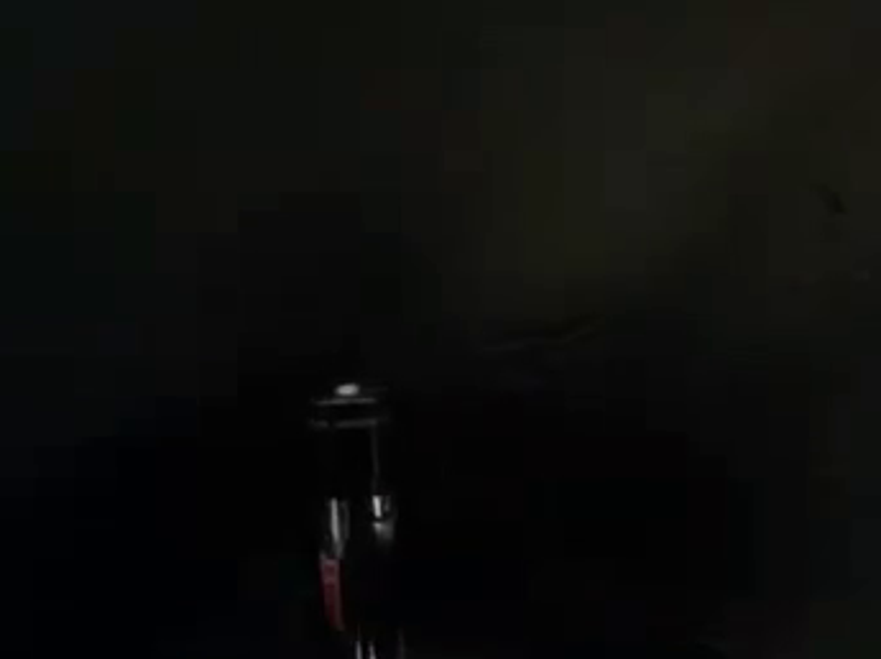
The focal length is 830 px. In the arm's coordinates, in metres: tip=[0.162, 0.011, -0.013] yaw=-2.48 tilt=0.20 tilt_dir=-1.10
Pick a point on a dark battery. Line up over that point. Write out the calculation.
Dark battery: at (361, 588)
Going straight down, the gripper lands at: (401, 598)
Offset right in the image ≈ -0.005 m
Offset up in the image ≈ 0.003 m
Image right, in the arm's axes = (cos(yaw), sin(yaw)) = (cos(-2.48), sin(-2.48)) = (-0.789, -0.614)
Image up, in the arm's axes = (-sin(yaw), cos(yaw)) = (0.614, -0.789)
Move = offset right × image right + offset up × image up = -0.005 × (-0.789, -0.614) + 0.003 × (0.614, -0.789) = (0.006, 0.001) m
Goal = tip + move = (0.162, 0.011) + (0.006, 0.001) = (0.168, 0.012) m
Length of the move = √(0.006² + 0.001²) = 0.006 m
Lined up before moving (within 0.02 m)? 0.006 < 0.02, so yes
